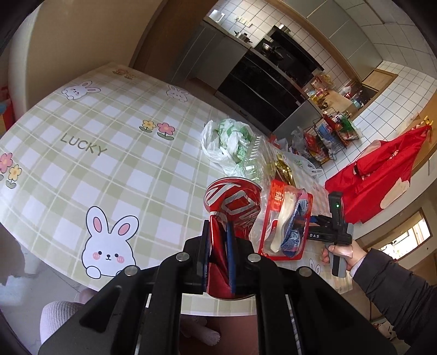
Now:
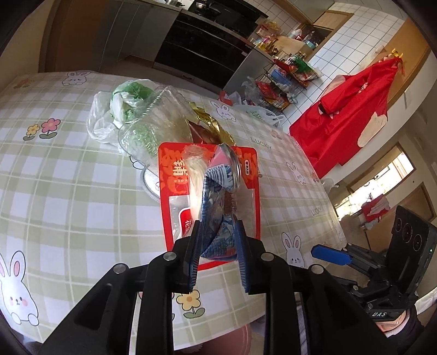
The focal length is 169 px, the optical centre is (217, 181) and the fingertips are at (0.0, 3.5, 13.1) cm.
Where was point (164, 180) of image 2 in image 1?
[270, 200]
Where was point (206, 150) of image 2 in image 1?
[295, 189]
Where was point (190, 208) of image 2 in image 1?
[277, 220]
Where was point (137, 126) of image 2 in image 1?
[253, 162]
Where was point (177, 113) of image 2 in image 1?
[268, 158]
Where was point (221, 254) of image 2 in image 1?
[289, 248]
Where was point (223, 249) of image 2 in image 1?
[291, 245]
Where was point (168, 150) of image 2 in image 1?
[275, 184]
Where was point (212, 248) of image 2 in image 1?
[287, 243]
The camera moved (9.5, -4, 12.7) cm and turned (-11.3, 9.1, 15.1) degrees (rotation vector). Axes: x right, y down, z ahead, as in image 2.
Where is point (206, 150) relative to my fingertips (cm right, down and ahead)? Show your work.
Match in image 1: (295, 189)
Lens distortion: too large to triangulate
Depth ~ 15.3 cm
Right of the camera = (x - centre x) * depth / focal length = (206 - 217) * 15.3 / 169 = -1.0 cm
Down from the camera = (y - centre y) * depth / focal length = (150 - 181) * 15.3 / 169 = -2.8 cm
From the fingertips = (right, down, depth) - fingertips = (-1.0, -2.8, 15.3) - (0.0, 3.5, 13.1) = (-1.0, -6.3, 2.2) cm
If I closed now, would that point be between the fingertips? no
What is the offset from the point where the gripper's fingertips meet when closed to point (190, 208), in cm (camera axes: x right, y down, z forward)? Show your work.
Match in image 1: (277, 220)
Lens distortion: too large to triangulate
Depth ~ 17.0 cm
Right of the camera = (x - centre x) * depth / focal length = (190 - 217) * 17.0 / 169 = -2.7 cm
Down from the camera = (y - centre y) * depth / focal length = (208 - 181) * 17.0 / 169 = 2.7 cm
From the fingertips = (right, down, depth) - fingertips = (-2.7, 2.7, 17.0) - (0.0, 3.5, 13.1) = (-2.7, -0.8, 3.9) cm
If I closed now, would that point be between the fingertips? no
